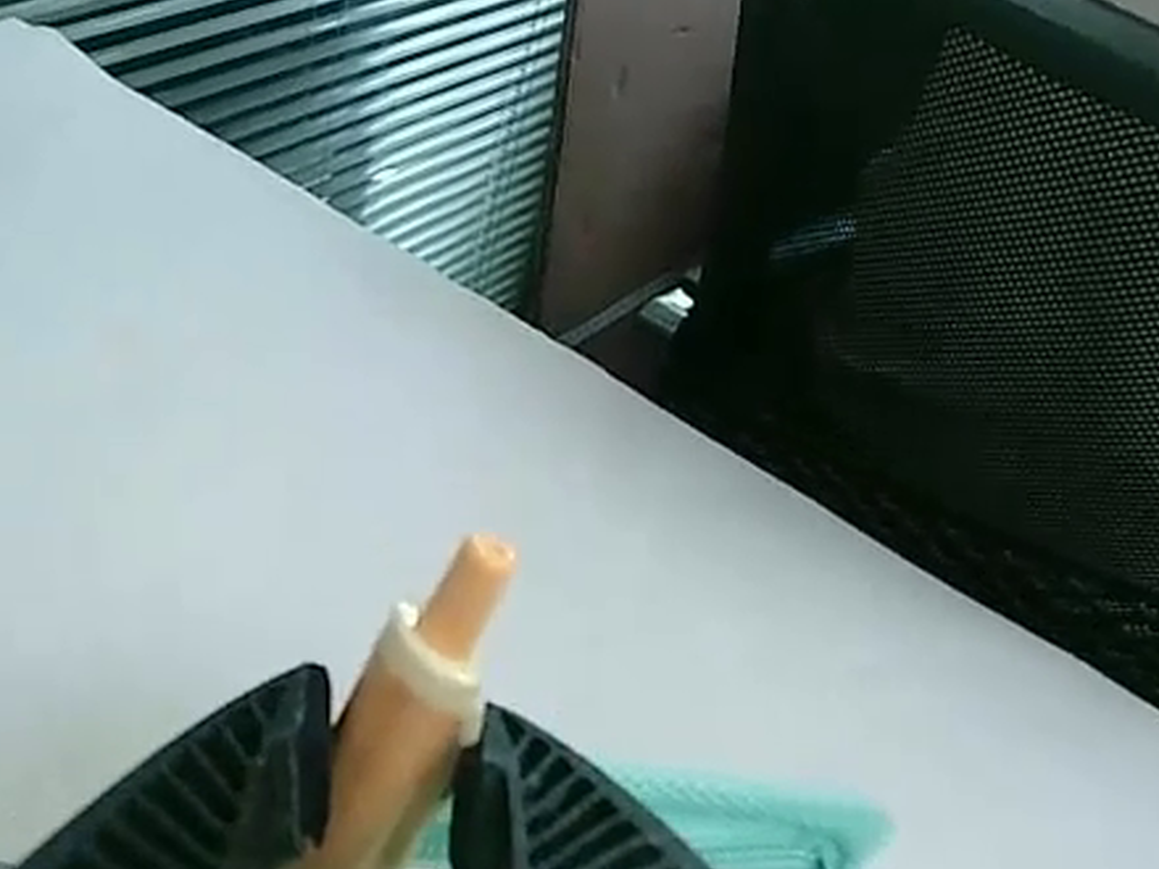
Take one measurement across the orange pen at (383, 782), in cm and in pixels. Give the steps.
Real span ≈ 1.3 cm
Endpoints: (336, 760), (436, 807)
Span in pixels = sqrt((436 - 336)^2 + (807 - 760)^2) = 110 px
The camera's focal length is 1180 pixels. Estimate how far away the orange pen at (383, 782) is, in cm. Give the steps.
Depth = focal length * real span / span in pixels = 1180 * 1.3 / 110 = 13.9 cm
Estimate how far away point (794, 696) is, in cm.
40.8
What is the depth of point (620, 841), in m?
0.106
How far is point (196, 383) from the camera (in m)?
0.458
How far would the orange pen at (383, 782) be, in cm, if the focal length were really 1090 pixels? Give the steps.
Depth = focal length * real span / span in pixels = 1090 * 1.3 / 110 = 12.9 cm
